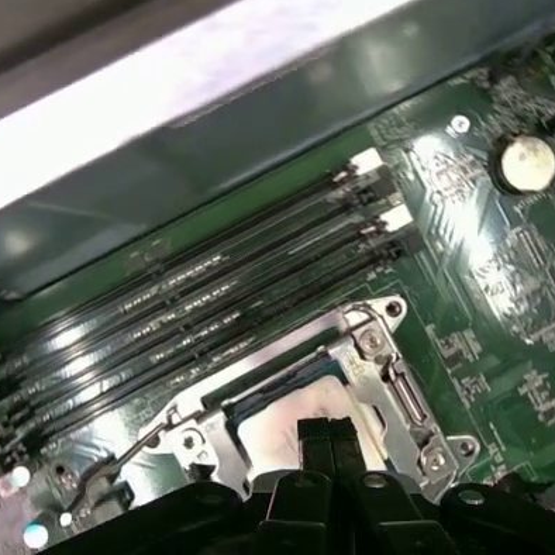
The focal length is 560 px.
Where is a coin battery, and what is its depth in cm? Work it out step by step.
Position in the image: (527, 161)
Edges: (526, 135), (526, 193)
Apparent size = 193 - 135 = 58 px
True size ≈ 2.0 cm
Depth = focal length · true size / apparent size = 560 · 2.0 / 58 = 19.3 cm
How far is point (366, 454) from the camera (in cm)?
18.7
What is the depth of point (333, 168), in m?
0.195
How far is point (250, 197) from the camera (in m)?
0.193
